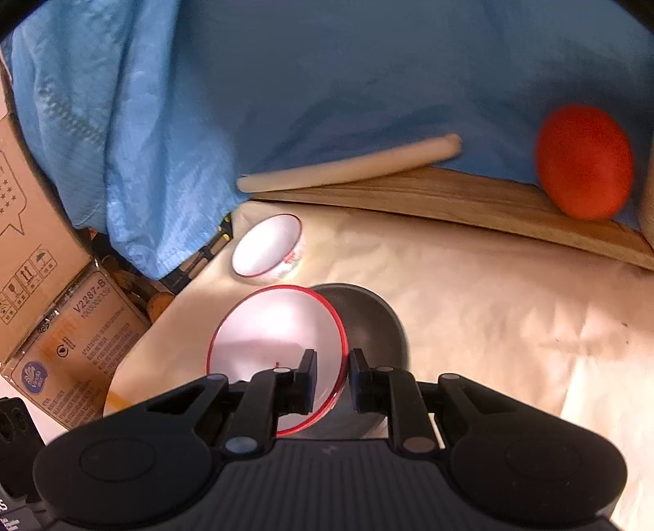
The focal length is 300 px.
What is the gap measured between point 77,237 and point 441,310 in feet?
1.13

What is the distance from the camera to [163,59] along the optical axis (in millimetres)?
160

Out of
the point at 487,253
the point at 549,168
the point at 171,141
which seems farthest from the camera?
the point at 171,141

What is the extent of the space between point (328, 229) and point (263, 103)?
0.508ft

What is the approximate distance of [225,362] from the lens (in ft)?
0.55

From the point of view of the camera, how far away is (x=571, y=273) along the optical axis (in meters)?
0.18

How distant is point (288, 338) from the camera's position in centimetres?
17.5

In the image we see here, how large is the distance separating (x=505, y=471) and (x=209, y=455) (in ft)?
0.19

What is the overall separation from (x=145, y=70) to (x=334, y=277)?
0.26m

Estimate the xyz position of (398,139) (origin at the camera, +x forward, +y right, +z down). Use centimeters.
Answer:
(24.8, 6.1, -13.2)

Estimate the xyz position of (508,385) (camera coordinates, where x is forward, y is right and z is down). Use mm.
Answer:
(168, 117, 67)

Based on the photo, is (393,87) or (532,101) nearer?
(532,101)

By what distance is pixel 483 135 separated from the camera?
0.19 metres

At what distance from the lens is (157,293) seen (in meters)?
0.33

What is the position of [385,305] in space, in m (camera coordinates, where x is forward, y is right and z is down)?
(0.195, 0.035, 0.014)

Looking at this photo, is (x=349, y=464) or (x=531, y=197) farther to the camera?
(x=531, y=197)

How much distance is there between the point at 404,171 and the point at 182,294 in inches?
11.16

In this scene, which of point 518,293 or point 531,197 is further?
point 518,293

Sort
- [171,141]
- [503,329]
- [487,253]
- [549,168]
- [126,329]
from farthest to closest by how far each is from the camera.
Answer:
1. [126,329]
2. [171,141]
3. [487,253]
4. [503,329]
5. [549,168]

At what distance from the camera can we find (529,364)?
168 millimetres

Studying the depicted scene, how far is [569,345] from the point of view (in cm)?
15.9

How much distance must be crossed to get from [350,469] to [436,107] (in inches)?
9.93

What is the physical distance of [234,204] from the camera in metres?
0.35
